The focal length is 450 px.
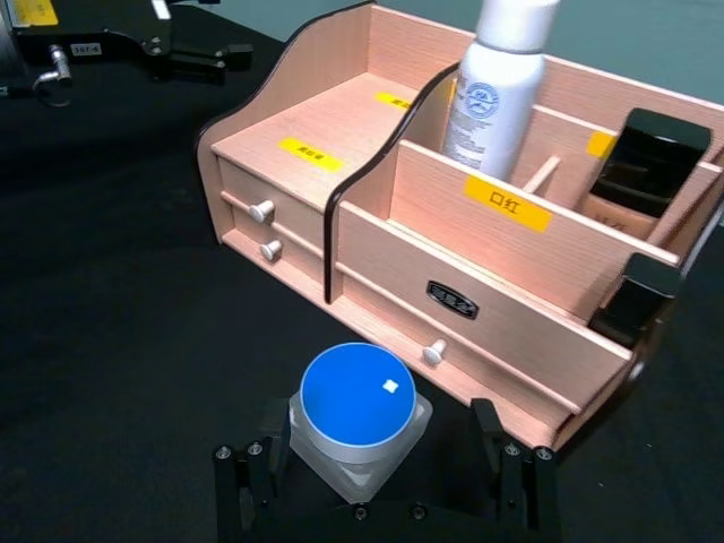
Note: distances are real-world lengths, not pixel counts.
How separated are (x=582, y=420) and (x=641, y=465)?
0.073m

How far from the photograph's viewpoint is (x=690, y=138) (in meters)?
0.203

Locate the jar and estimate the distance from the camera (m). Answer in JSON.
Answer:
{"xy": [356, 413], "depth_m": 0.199}

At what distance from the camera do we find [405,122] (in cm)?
26.9

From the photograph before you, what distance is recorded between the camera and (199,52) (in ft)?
1.035

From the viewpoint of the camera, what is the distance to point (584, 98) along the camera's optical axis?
29.4cm

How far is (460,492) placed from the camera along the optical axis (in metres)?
0.233

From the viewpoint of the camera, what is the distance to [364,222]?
0.241 meters

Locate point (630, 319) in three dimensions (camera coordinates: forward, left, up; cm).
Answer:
(18.1, -11.1, -2.0)

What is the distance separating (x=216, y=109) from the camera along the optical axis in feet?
1.646

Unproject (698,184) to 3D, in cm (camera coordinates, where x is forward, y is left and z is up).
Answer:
(23.1, -17.8, 4.5)

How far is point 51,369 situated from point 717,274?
0.481 metres

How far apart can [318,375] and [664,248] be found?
0.686 feet

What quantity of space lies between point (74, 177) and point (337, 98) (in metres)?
0.250

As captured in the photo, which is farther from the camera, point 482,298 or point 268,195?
point 268,195

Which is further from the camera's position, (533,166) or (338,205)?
(533,166)

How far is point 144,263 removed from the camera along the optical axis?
330mm
